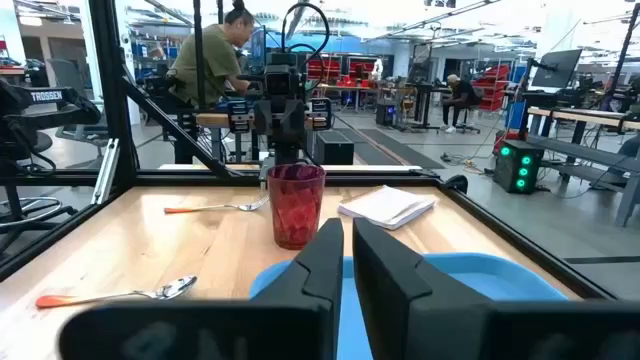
I want a half-size crop that includes the part of the tray at [505, 281]. Which half do I discard, right or left?

left

Which way, right or left, should the robot turn its wrist to bring the tray at [505, 281] to the middle of the picture?

right

